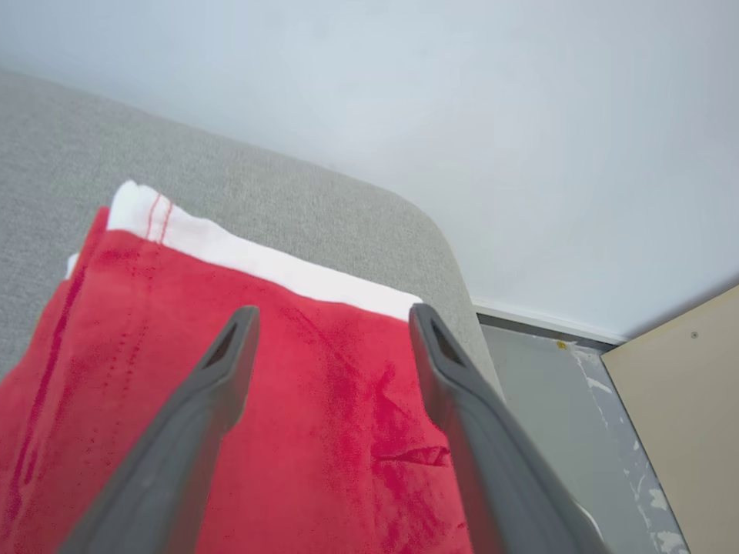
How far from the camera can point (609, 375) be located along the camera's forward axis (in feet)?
3.174

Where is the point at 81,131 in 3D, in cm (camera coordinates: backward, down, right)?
(-24.0, -9.8, -19.2)

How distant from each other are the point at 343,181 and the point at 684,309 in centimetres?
89.5

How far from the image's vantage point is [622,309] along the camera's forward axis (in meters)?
0.843

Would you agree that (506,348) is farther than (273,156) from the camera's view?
Yes

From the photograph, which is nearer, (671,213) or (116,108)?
(116,108)

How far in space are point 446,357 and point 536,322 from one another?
83.9 cm

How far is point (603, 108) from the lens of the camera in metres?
0.487

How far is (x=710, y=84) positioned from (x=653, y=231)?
0.253m

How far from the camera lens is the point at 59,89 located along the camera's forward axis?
25.9cm

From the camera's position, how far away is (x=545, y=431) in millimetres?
743

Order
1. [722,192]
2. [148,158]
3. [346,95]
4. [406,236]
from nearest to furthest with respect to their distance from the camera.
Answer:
[148,158]
[406,236]
[346,95]
[722,192]

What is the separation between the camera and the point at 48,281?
0.548 ft

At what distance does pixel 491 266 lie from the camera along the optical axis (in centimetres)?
69.6

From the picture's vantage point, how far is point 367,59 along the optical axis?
419 mm

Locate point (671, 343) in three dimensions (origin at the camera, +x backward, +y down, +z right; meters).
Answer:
(-0.863, 0.152, 0.688)

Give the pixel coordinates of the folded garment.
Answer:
[85,385]

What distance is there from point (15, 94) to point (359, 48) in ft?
1.013
